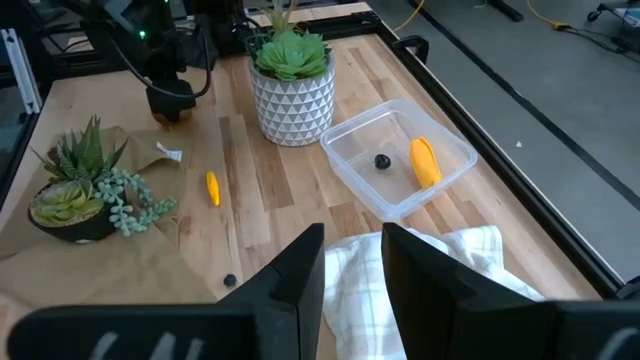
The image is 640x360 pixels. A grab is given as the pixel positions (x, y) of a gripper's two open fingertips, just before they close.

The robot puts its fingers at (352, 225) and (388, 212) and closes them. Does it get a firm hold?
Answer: No

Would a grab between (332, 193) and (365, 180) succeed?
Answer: Yes

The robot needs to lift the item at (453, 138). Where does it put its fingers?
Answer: [[410, 169], [453, 201]]

